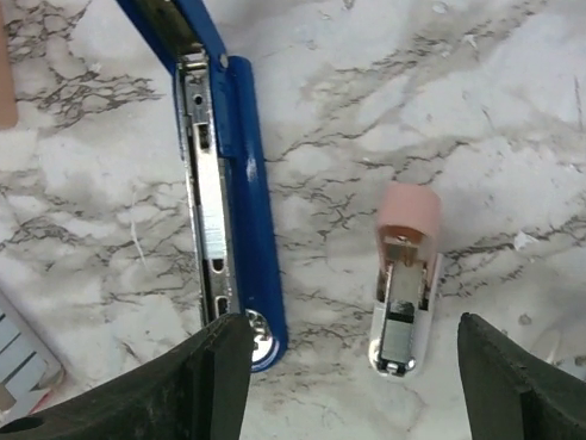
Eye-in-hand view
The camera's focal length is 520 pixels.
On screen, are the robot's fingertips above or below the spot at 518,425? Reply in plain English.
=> The robot's fingertips appear above the spot at 518,425 in the image.
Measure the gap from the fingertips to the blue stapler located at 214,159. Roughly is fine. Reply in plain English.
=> The distance separating the blue stapler located at 214,159 from the fingertips is 11 cm.
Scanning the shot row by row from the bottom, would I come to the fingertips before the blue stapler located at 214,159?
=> Yes.
